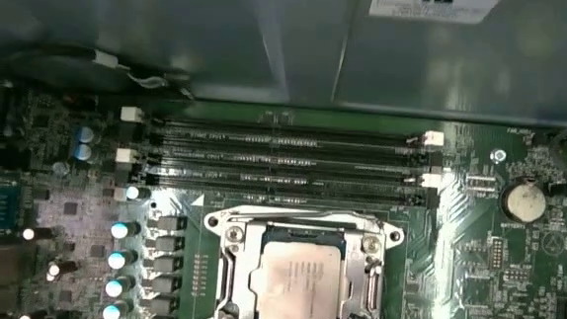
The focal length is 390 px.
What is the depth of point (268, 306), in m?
0.20
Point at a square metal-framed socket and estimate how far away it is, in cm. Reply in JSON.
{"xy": [370, 272], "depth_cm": 19.9}
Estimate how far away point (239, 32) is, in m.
0.13
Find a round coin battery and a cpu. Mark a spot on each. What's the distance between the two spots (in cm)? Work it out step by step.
Round coin battery: pixel (524, 201), depth ≈ 20.3 cm
Cpu: pixel (297, 285), depth ≈ 19.7 cm
Difference in the image plane ≈ 12.5 cm
Depth difference = 20.3 − 19.7 = 0.6 cm
Distance = √(difference in the image plane² + depth difference²) = √(12.5² + 0.6²) = 12.5 cm
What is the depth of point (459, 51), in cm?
12.9
